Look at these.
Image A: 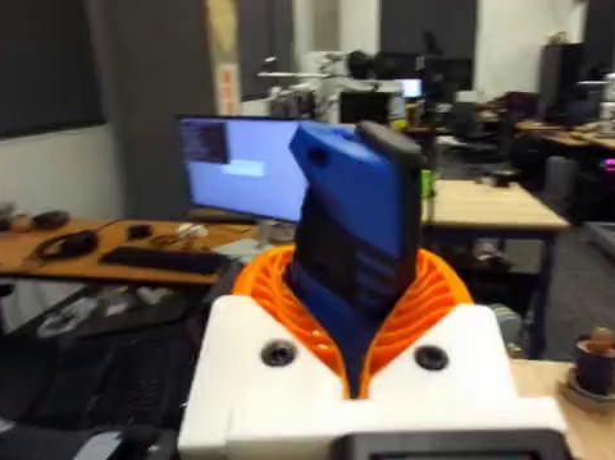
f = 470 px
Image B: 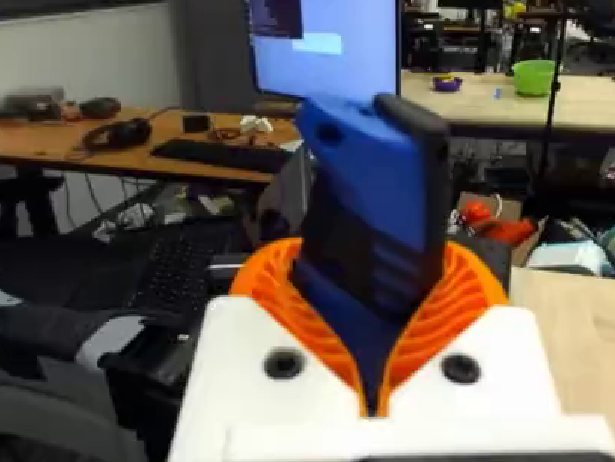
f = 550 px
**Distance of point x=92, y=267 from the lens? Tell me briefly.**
I'd estimate 0.89 meters.

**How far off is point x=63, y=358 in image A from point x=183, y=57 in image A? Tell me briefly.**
2.25 meters

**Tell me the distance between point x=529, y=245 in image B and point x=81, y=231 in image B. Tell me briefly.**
2.19 meters

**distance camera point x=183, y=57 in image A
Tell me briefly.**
Point x=183, y=57 in image A sits about 2.79 meters away.

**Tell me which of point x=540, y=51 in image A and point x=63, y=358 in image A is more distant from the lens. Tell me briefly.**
Point x=540, y=51 in image A, it's more distant.

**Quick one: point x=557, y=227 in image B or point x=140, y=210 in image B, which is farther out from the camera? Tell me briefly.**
Point x=140, y=210 in image B is the farther one.

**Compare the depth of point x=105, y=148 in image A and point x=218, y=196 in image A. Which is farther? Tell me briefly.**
That would be point x=105, y=148 in image A.

